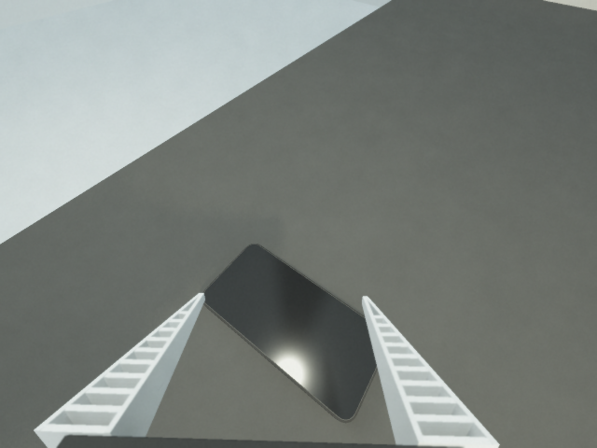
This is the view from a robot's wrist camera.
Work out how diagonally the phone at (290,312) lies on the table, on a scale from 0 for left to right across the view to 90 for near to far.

36°

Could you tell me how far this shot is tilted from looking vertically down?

34°

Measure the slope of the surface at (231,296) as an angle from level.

0°

